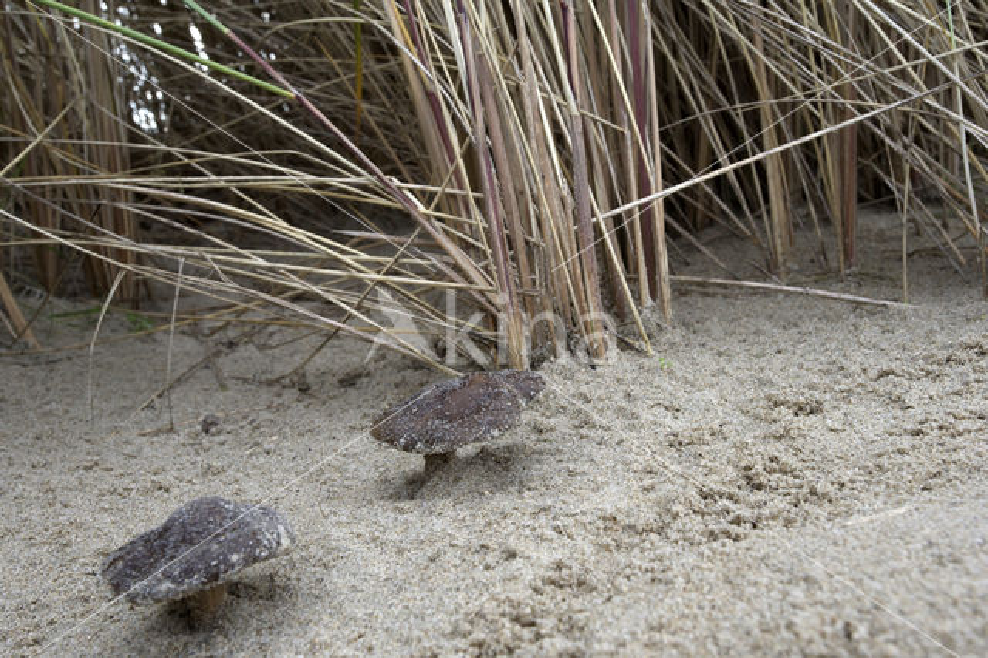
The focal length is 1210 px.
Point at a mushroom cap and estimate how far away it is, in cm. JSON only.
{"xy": [196, 550], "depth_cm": 25.4}
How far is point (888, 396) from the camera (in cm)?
32.4
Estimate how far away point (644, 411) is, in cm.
34.0
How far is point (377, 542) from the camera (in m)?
0.293
